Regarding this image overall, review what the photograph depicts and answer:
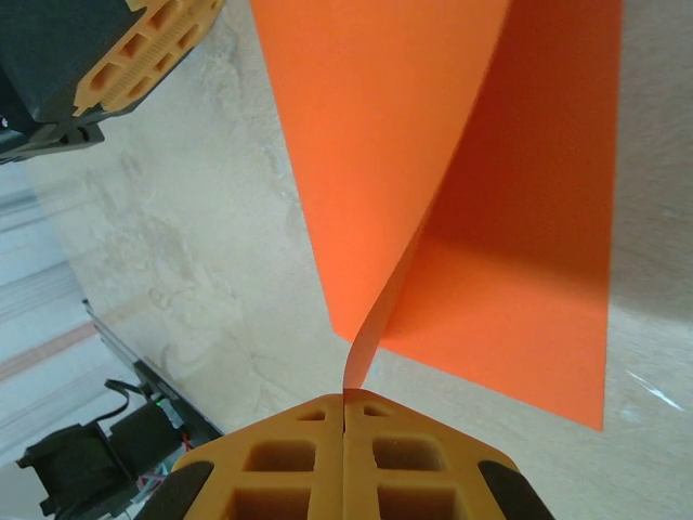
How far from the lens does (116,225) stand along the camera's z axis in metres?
0.35

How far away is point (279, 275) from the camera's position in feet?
0.62

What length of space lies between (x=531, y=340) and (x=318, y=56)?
0.10 meters

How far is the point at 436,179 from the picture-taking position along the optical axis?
0.356ft

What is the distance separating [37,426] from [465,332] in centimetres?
79.9

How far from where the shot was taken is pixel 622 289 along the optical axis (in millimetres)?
89

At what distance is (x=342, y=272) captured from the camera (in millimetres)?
154

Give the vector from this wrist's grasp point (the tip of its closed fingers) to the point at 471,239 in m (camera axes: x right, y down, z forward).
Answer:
(0.032, -0.038, 0.015)

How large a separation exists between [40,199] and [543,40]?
64.7 cm

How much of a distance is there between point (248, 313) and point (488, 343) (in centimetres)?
14.4

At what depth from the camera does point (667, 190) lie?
0.08 meters

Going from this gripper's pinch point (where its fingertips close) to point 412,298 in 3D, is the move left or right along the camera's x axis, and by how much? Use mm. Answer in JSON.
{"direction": "right", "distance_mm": 20}

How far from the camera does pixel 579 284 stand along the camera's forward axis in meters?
0.10

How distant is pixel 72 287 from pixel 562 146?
746 mm

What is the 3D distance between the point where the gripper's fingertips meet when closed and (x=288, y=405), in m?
0.17

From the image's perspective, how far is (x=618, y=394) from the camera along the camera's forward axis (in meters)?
0.10

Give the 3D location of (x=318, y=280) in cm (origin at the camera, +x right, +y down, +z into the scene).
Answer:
(-1.0, 0.9, 16.8)

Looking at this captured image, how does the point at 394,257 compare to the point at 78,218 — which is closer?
the point at 394,257

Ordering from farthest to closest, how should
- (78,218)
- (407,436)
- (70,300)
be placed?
(70,300)
(78,218)
(407,436)

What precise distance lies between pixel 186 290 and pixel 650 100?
0.897 feet

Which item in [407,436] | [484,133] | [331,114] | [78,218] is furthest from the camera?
[78,218]

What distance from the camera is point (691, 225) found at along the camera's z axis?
2.98 inches

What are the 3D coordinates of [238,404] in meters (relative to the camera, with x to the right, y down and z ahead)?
(-0.079, 0.110, 0.319)

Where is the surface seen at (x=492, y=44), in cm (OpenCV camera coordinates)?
(3.0, -4.3, 8.6)

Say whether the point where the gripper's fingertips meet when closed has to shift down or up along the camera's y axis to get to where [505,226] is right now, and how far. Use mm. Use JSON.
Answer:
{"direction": "up", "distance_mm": 41}

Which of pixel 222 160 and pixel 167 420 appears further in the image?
pixel 167 420

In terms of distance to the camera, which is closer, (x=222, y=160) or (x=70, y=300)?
(x=222, y=160)
